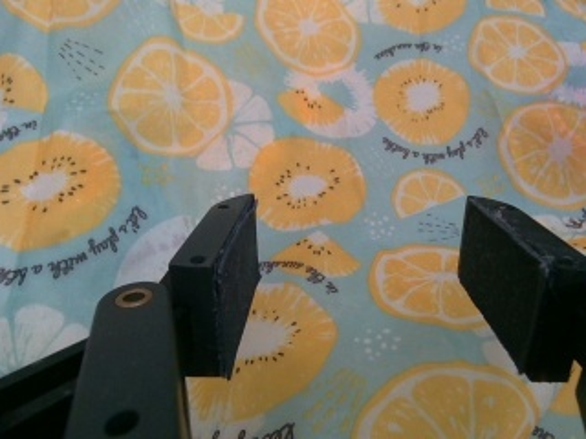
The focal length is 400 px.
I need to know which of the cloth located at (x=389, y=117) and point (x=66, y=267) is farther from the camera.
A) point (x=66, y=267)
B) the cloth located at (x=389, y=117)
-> B
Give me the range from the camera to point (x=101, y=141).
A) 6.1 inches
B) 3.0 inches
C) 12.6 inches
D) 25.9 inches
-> A
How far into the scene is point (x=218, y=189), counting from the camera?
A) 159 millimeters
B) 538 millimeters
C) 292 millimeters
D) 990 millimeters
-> A
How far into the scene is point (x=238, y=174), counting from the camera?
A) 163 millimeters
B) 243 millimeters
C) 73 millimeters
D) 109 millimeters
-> A
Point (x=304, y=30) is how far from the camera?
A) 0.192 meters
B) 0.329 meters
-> A
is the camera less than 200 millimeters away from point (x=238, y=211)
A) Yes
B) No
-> A
